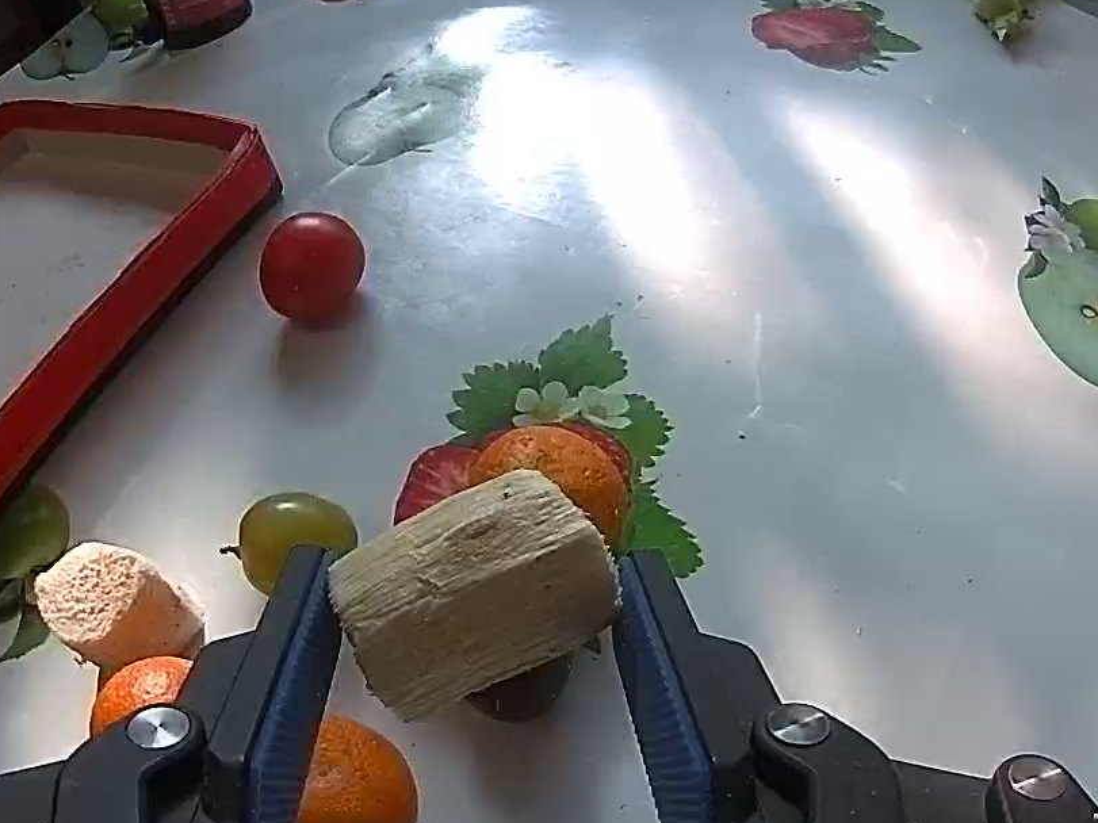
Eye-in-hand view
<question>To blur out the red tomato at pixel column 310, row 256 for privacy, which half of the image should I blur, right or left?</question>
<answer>left</answer>
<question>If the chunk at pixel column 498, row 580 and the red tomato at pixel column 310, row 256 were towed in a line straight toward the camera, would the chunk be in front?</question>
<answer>yes</answer>
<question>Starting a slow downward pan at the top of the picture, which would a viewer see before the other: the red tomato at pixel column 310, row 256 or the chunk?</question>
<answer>the red tomato</answer>
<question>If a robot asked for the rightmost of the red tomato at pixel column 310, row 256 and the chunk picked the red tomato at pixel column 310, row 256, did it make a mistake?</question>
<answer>yes</answer>
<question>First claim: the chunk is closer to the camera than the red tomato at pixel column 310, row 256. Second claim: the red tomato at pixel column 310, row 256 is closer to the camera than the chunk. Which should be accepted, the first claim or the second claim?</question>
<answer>the first claim</answer>
